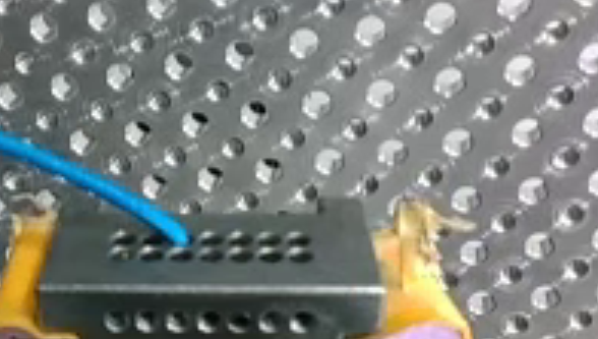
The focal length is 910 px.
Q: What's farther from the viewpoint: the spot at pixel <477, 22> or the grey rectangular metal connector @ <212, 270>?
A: The spot at pixel <477, 22> is further away.
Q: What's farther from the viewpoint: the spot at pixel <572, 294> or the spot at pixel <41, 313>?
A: The spot at pixel <572, 294> is further away.
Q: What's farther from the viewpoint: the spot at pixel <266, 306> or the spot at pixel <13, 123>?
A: The spot at pixel <13, 123> is further away.
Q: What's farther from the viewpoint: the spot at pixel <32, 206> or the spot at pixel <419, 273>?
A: The spot at pixel <32, 206> is further away.
